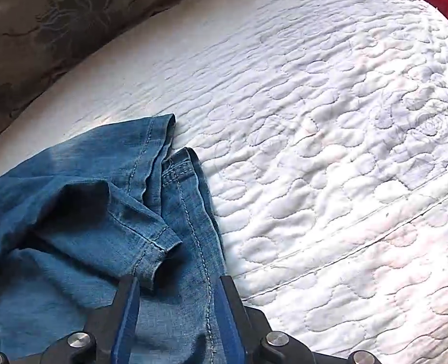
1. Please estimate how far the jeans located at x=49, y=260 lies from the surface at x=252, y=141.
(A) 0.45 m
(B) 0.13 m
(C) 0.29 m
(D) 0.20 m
(D) 0.20 m
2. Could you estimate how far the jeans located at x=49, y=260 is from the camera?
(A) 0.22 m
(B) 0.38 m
(A) 0.22 m
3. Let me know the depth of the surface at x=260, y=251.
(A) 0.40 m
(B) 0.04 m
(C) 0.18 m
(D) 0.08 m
(C) 0.18 m
